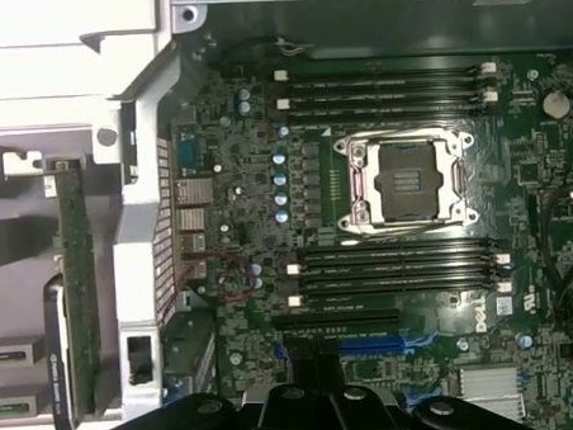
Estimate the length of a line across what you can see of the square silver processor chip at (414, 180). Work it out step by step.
Actual size ≈ 8.2 cm
Edges: (351, 184), (463, 178)
Size in the image = √((463 - 351)² + (184 - 178)²) = 112 px
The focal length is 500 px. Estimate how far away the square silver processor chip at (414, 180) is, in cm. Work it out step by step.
Distance = focal length × actual size / size in the image = 500 × 8.2 / 112 = 36.6 cm
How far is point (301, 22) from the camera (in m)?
0.253
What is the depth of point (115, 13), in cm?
21.1
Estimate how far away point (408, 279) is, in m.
0.359
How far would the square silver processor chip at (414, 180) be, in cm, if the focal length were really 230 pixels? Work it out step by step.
Distance = focal length × actual size / size in the image = 230 × 8.2 / 112 = 16.8 cm
